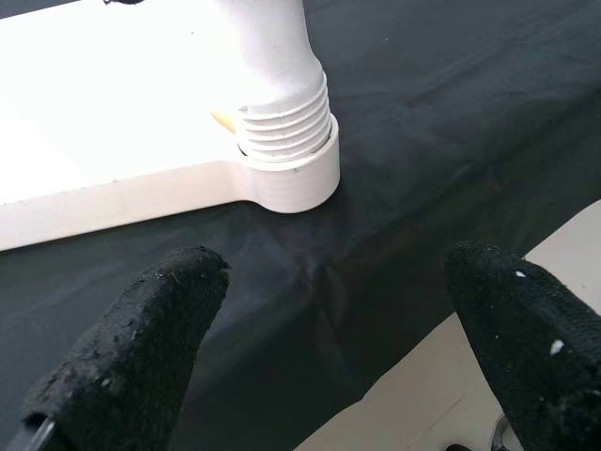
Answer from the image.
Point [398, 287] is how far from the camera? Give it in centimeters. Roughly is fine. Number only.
25
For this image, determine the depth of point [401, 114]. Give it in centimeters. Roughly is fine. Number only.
30
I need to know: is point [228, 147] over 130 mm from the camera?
Yes
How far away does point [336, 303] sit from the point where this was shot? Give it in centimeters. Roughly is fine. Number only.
24
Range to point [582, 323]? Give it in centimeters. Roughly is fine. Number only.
6
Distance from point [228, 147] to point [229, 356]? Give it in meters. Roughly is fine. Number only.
0.12
